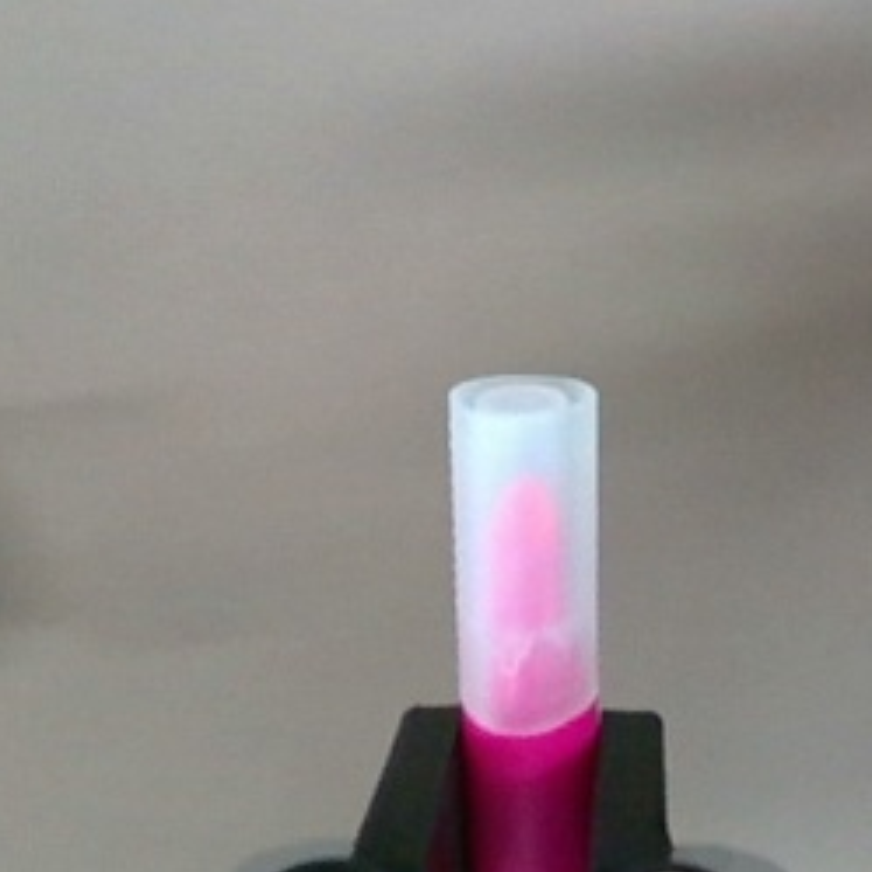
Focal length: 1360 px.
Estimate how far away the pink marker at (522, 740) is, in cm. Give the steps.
Real size ≈ 1.4 cm
Endpoints: (467, 740), (597, 740)
Size in the image = 597 - 467 = 130 px
Distance from the camera = focal length * real size / size in the image = 1360 * 1.4 / 130 = 14.6 cm
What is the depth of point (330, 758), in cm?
46.7
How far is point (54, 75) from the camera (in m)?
0.395
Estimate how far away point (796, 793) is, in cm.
45.9
